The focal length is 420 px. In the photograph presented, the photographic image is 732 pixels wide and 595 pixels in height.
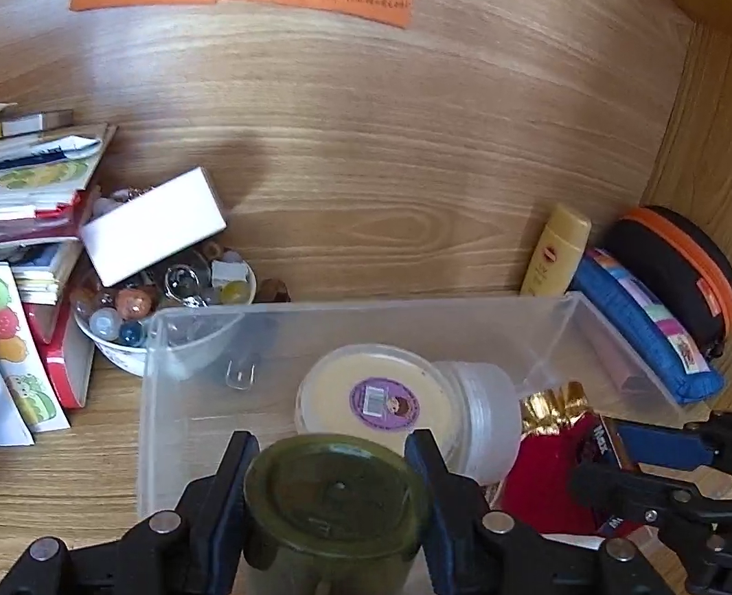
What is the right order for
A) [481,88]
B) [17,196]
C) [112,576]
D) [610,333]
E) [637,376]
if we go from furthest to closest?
[481,88] → [610,333] → [637,376] → [17,196] → [112,576]

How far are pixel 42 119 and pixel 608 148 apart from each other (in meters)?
0.444

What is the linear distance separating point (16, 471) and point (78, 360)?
0.244 ft

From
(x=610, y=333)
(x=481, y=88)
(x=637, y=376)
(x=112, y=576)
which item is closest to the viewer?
(x=112, y=576)

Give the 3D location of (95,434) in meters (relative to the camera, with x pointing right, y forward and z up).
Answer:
(-0.149, 0.188, -0.073)

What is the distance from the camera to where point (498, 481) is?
0.178 metres

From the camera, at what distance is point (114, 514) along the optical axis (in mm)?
155

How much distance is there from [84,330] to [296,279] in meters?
0.166

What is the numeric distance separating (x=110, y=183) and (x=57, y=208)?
0.368ft

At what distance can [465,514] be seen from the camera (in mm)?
78

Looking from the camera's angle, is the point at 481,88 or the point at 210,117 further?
the point at 481,88

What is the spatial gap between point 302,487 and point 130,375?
194 millimetres

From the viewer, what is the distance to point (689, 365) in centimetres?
26.1

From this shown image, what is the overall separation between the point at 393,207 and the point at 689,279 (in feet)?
0.873

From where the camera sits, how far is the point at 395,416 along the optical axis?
0.162 metres

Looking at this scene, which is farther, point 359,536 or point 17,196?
point 17,196

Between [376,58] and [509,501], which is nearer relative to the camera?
[509,501]

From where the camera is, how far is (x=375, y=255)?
13.04 inches

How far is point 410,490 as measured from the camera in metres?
0.087

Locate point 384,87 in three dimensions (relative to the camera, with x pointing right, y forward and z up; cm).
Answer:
(1.4, 25.8, 14.1)

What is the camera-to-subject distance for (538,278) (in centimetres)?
36.5

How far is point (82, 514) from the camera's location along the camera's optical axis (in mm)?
149

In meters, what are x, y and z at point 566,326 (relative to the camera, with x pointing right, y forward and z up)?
(0.139, 0.267, -0.018)
